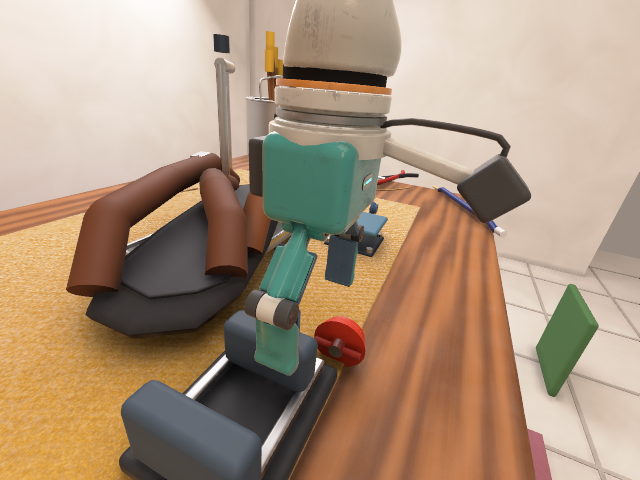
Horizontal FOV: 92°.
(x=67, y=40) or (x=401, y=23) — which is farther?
(x=401, y=23)

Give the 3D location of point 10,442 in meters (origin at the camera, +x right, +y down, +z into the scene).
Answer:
(-0.245, 0.161, 0.247)

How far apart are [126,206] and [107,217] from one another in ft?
0.096

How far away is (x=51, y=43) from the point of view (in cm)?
140.8

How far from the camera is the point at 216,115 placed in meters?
2.444

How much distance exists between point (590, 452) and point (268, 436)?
1.400 m

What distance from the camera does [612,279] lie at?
2.224 m

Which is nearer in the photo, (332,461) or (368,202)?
(368,202)

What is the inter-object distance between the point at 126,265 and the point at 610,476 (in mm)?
1518

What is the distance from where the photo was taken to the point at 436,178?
7.792 feet

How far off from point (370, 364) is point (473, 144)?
2.254 metres

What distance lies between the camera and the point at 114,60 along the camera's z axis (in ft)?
5.468

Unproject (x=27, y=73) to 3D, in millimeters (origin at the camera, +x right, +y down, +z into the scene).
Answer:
(-1278, -728, 1359)

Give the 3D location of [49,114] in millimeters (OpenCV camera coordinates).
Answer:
(-1276, -592, 1467)

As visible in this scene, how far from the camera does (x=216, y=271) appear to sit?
1.249 feet

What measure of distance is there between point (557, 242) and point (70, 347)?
106.46 inches

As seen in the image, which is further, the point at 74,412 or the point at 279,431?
the point at 74,412

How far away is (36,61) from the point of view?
4.515 ft

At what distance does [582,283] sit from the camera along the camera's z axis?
2133 mm

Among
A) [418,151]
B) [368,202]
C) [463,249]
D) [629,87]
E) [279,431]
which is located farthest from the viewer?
[629,87]

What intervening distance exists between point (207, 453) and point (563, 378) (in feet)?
4.929

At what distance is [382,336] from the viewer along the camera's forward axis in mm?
401

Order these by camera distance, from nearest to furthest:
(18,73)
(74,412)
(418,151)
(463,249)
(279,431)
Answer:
(418,151) < (279,431) < (74,412) < (463,249) < (18,73)
